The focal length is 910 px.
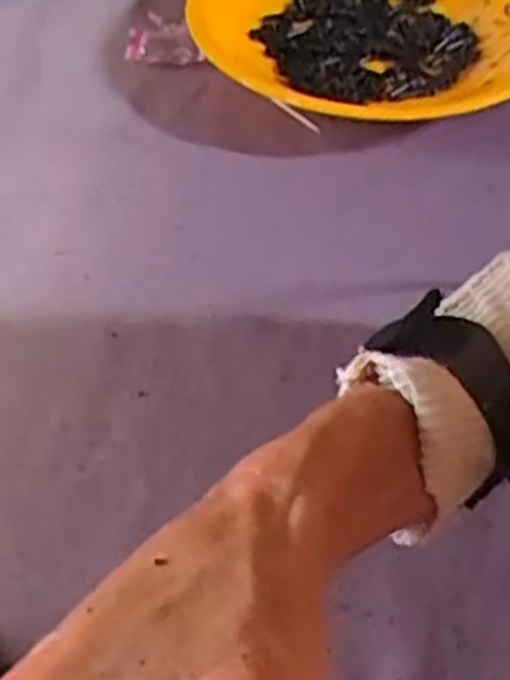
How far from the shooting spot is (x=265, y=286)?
1.549 feet

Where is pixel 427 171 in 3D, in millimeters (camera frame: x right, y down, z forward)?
(101, -99, 523)

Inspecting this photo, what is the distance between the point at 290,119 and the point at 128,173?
0.105 m

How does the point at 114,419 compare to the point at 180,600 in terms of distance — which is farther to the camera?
the point at 114,419

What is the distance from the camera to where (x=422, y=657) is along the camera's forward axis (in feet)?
1.153

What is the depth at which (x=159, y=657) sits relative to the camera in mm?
190

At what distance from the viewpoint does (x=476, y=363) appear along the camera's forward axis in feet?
0.955

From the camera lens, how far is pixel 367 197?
51.0cm

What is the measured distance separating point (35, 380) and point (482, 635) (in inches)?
9.13

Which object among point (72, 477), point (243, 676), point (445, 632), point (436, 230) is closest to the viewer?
point (243, 676)

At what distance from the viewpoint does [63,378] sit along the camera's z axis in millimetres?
441

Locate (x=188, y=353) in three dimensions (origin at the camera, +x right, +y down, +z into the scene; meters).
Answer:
(-0.032, 0.006, 0.448)

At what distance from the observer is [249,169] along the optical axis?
1.770 ft

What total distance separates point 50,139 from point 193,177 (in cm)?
9.0

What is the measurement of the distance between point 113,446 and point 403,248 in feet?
0.628

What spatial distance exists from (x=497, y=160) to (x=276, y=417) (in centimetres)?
22.9

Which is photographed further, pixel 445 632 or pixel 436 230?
pixel 436 230

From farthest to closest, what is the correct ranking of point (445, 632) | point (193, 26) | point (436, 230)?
1. point (193, 26)
2. point (436, 230)
3. point (445, 632)

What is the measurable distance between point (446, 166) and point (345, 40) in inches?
5.97

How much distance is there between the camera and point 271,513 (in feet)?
0.730

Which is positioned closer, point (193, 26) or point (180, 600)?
point (180, 600)

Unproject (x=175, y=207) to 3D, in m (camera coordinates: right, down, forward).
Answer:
(-0.045, -0.076, 0.523)

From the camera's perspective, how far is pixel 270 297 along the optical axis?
0.469 metres
